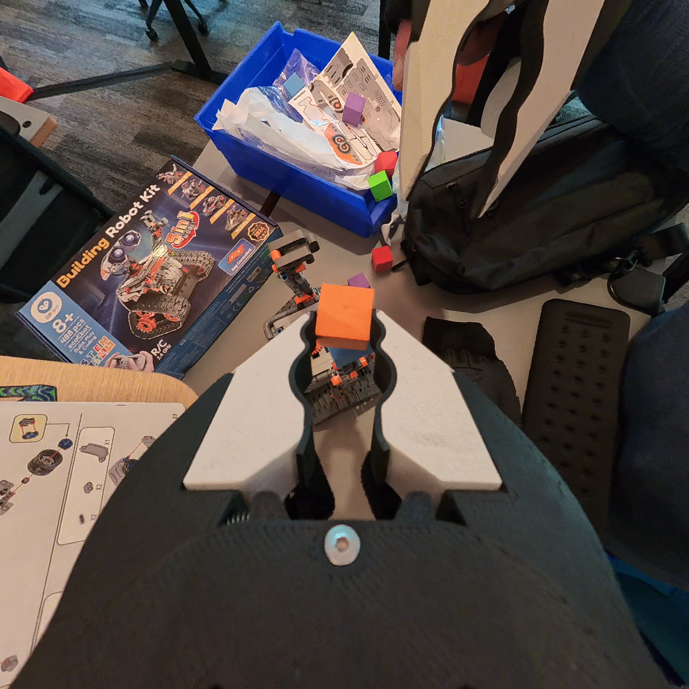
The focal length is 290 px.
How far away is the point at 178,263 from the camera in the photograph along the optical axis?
1.319 ft

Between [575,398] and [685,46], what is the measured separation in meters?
0.336

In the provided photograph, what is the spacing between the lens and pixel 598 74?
0.274m

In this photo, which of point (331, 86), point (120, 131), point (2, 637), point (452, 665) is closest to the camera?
point (452, 665)

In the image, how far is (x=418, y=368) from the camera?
0.095 meters

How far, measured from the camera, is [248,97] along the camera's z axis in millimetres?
377

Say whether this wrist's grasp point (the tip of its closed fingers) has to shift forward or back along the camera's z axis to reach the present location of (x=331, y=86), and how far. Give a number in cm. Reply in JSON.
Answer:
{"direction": "forward", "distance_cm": 28.6}

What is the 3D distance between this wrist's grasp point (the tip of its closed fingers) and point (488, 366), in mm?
296

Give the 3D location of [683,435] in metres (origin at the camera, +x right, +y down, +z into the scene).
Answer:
(0.321, 0.086, 0.274)

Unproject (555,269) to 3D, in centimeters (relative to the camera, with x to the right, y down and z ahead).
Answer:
(26.5, -9.4, 36.3)

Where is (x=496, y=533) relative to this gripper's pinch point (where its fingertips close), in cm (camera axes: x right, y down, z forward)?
(2.8, 5.1, -9.8)

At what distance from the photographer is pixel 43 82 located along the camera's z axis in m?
2.129

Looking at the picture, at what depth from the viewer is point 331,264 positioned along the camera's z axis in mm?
453

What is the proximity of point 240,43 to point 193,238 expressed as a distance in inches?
102.10

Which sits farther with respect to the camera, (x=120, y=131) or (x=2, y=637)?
(x=120, y=131)

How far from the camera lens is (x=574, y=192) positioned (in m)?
0.364

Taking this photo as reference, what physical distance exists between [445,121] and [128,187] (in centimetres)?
214.7

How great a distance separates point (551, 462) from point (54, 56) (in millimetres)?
3835

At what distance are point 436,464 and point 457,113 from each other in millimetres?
2219

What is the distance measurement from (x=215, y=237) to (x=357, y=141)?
24.8 centimetres

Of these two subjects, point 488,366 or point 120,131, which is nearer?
point 488,366

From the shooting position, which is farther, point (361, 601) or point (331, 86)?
point (331, 86)

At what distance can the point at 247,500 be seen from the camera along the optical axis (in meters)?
0.063

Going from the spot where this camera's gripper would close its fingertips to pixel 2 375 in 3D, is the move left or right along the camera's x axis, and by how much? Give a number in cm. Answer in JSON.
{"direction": "left", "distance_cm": 21.5}

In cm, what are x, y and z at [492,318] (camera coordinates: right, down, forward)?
(21.2, -3.8, 41.5)

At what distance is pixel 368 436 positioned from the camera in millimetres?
389

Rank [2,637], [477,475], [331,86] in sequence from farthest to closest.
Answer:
[331,86] > [2,637] > [477,475]
